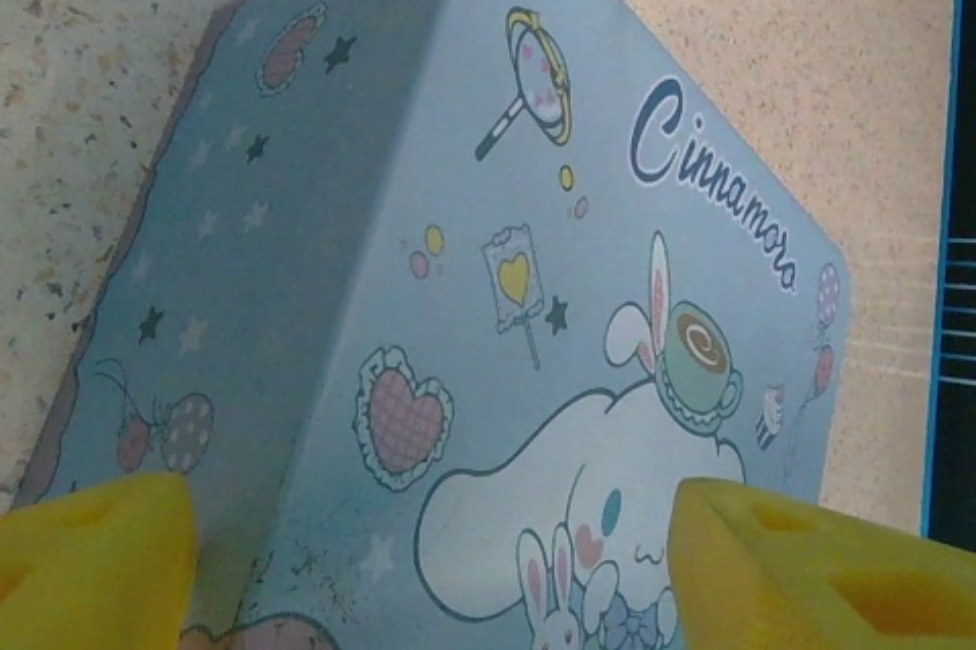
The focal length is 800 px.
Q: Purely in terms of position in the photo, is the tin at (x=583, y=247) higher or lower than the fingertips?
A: In the photo, the tin at (x=583, y=247) appears higher than the fingertips.
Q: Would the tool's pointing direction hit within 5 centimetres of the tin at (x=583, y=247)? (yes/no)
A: yes
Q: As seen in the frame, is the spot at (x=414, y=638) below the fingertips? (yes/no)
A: Yes.
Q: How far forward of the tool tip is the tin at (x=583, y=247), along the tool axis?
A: Close to 4.6 centimetres.
